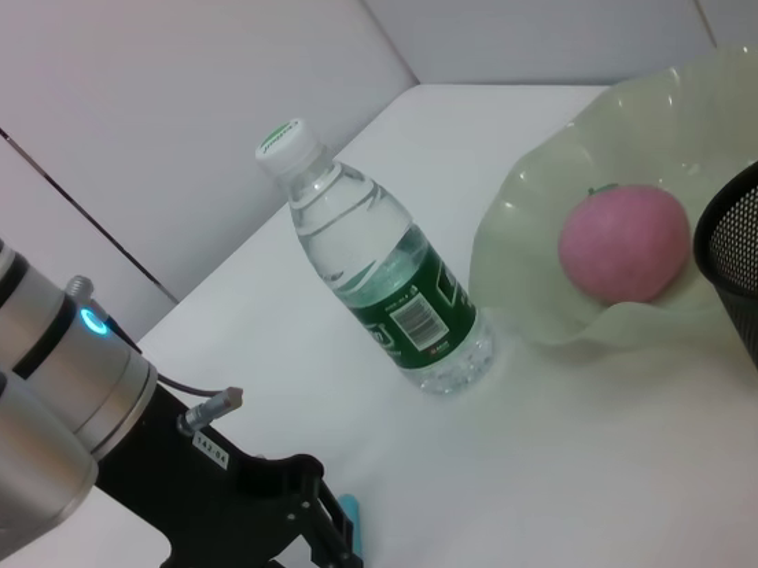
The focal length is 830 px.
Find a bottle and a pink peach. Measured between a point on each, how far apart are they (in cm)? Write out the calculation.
Bottle: at (383, 284), depth ≈ 44.2 cm
Pink peach: at (622, 242), depth ≈ 41.8 cm
Gap in the image plane ≈ 12.2 cm
Depth gap = 44.2 − 41.8 = 2.4 cm
Total distance = √(gap in the image plane² + depth gap²) = √(12.2² + 2.4²) = 12.4 cm
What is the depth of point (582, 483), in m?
0.387
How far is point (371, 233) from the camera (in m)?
0.434
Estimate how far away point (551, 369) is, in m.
0.455
